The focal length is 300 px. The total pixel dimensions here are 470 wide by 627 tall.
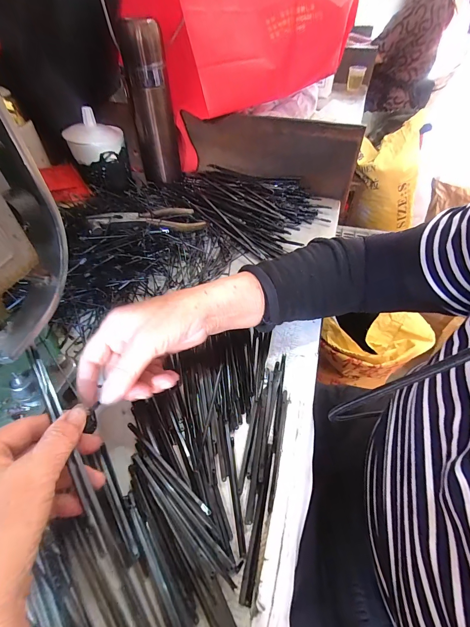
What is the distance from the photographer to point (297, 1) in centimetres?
51.3

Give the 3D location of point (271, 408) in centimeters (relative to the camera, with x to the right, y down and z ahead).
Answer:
(3.4, 8.7, 27.2)

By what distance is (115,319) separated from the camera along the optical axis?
0.246 metres

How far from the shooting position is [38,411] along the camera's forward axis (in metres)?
0.237

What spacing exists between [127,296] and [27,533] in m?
0.256

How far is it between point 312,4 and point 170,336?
662 millimetres

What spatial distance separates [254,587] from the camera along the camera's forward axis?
19.1 cm

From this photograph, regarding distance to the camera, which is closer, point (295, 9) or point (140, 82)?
point (140, 82)

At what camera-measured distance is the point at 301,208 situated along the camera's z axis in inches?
19.33

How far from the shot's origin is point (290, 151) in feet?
1.658

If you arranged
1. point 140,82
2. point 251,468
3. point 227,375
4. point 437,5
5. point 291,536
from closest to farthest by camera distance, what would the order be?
point 291,536, point 251,468, point 227,375, point 140,82, point 437,5

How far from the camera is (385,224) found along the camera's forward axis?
1.497 m

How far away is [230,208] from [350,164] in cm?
22.9

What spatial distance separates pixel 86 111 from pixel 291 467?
1.839 feet

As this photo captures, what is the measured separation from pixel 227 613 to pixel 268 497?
0.226 ft

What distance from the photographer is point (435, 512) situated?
179mm

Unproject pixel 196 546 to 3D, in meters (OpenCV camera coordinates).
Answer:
(-0.027, 0.161, 0.205)

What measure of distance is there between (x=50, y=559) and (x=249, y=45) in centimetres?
68.5

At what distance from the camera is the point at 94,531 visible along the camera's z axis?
0.211 m

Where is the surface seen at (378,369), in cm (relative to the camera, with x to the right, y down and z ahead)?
(30.7, 11.9, 63.2)

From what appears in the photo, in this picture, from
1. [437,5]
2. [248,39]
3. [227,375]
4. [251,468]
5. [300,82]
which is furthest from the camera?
[437,5]

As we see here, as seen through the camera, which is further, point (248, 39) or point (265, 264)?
point (248, 39)
